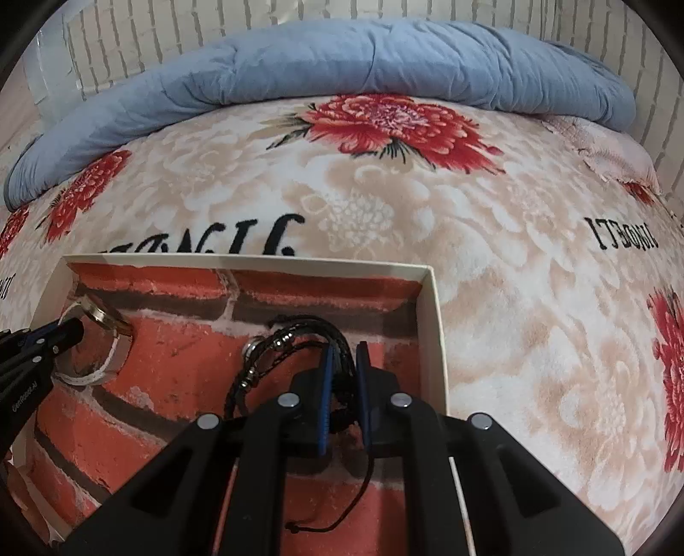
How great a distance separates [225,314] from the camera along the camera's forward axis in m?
0.154

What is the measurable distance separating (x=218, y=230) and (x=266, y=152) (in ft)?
0.415

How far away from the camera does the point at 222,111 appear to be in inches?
14.52

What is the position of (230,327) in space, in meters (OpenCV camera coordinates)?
(-0.069, 0.029, 0.149)

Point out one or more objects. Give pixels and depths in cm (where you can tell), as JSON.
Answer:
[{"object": "blue quilt", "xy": [342, 60], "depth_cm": 32.6}, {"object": "black braided bracelet", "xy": [295, 338]}]

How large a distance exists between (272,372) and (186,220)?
0.161 metres

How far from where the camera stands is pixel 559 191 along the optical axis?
9.20 inches

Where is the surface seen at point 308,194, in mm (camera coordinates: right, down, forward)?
(-29, -72, 212)

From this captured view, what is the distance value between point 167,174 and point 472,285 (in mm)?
347

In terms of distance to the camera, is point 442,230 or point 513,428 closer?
point 513,428

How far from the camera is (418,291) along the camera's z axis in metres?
0.148

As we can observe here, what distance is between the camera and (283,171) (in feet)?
0.759

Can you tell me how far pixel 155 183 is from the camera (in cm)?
24.9

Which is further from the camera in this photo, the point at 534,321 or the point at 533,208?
the point at 533,208

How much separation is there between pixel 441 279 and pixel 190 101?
1.695ft

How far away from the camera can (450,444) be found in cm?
6.1

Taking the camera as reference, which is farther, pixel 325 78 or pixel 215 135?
pixel 325 78

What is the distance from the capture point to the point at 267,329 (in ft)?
0.489
